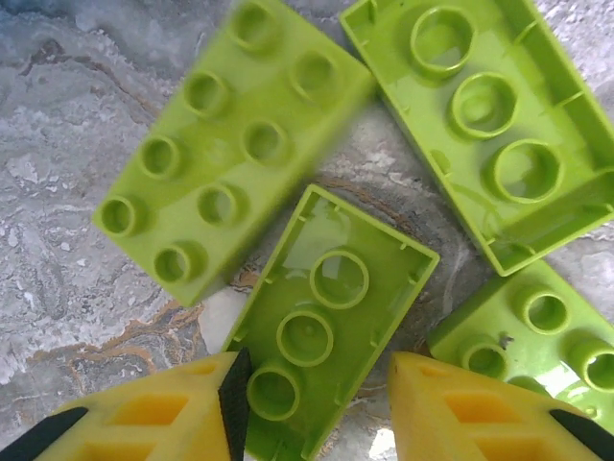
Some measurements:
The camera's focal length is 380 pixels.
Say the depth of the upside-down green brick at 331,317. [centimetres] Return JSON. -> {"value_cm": 8.5}
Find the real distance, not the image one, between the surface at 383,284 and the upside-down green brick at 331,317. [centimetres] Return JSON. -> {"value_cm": 1.4}
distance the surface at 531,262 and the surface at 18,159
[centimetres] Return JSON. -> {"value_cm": 13.9}
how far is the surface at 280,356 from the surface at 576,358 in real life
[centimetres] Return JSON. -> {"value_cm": 6.4}
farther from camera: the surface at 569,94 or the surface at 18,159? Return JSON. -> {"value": "surface at 18,159"}
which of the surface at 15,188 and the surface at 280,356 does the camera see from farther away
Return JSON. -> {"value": "surface at 15,188"}
